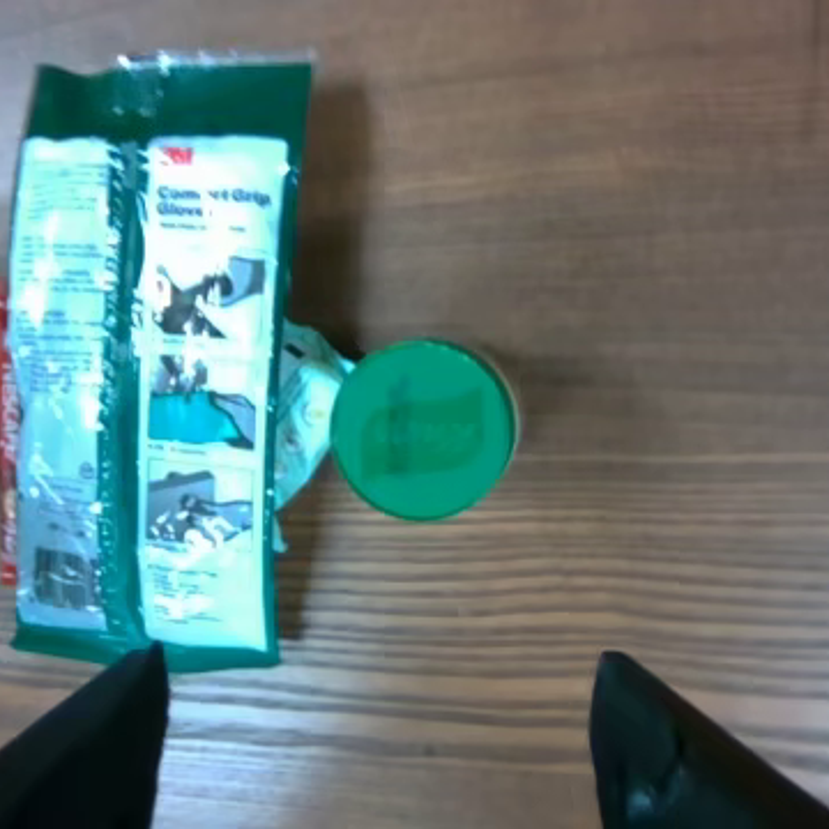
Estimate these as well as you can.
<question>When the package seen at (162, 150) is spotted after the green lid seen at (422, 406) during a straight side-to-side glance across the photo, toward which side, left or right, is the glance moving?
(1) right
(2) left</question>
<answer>(2)</answer>
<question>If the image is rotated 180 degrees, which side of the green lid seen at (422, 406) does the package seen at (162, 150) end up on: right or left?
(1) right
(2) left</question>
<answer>(1)</answer>
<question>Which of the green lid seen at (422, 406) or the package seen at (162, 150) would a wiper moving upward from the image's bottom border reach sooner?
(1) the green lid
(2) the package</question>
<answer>(1)</answer>
